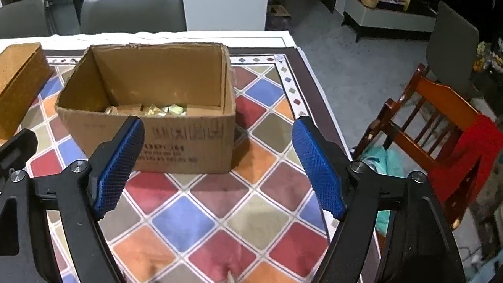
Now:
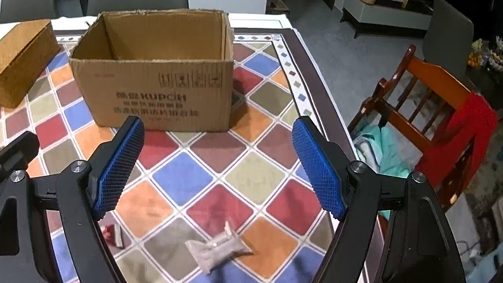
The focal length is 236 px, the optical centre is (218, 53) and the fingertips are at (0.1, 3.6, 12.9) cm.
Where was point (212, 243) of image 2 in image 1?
out of view
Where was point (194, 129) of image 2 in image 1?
[194, 171]
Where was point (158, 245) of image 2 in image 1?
out of view
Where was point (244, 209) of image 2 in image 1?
[247, 255]
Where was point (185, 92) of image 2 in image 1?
[183, 143]
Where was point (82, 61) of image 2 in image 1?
[69, 111]
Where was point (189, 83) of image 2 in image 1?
[186, 136]
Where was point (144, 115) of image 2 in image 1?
[140, 160]
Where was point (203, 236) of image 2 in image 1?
[207, 282]
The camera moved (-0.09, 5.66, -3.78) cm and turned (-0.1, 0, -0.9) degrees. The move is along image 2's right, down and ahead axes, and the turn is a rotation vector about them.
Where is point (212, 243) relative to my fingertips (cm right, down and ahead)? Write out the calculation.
Same point in image 1: out of view, so can't triangulate
Estimated depth ≈ 20.4 cm
Right of the camera ≈ -0.7 cm
Down from the camera ≈ 21.5 cm
From the fingertips = (right, down, depth) - fingertips = (-0.7, 21.5, 20.4) - (0.1, 3.6, 12.9) = (-0.8, 17.9, 7.5) cm
Is that point where the fingertips would close? no
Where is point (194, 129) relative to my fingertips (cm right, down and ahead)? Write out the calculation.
Same point in image 1: (194, 171)
Lens distortion: too large to triangulate
Estimated depth ≈ 36.1 cm
Right of the camera ≈ -3.7 cm
Down from the camera ≈ 12.1 cm
From the fingertips = (right, down, depth) - fingertips = (-3.7, 12.1, 36.1) - (0.1, 3.6, 12.9) = (-3.8, 8.5, 23.2) cm
Is that point where the fingertips would close? no
